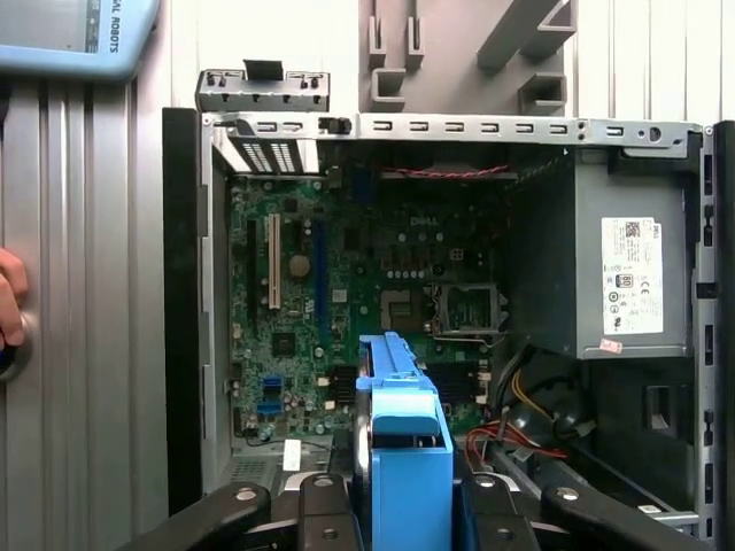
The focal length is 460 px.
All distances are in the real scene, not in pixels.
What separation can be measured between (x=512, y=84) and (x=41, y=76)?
43.7 centimetres

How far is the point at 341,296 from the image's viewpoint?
427 millimetres

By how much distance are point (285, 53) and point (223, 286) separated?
235 mm

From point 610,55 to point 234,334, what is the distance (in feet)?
1.545

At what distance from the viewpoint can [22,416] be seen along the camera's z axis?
0.421 m

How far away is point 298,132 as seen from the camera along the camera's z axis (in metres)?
0.268

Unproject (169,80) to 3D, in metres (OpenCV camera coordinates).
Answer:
(-0.189, -0.192, 0.431)

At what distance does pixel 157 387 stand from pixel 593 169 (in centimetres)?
41.4

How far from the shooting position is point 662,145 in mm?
287

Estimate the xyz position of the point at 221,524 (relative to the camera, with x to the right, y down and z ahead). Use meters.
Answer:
(-0.030, 0.049, 0.092)

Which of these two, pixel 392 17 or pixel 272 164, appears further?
pixel 392 17

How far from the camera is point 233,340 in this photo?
0.419 m

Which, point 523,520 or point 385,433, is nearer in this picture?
point 523,520

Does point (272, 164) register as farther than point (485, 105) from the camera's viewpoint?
No

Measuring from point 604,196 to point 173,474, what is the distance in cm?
32.1

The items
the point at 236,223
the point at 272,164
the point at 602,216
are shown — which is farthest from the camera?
the point at 236,223

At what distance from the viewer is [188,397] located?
0.864ft

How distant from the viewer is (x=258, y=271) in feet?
1.370

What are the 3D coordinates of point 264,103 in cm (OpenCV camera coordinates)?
(-7.0, -12.1, 30.8)

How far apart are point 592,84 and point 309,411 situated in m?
0.435

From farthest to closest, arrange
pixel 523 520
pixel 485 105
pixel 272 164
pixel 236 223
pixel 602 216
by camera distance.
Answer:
1. pixel 485 105
2. pixel 236 223
3. pixel 272 164
4. pixel 602 216
5. pixel 523 520

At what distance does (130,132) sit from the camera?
428 millimetres

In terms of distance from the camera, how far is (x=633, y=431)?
15.30 inches
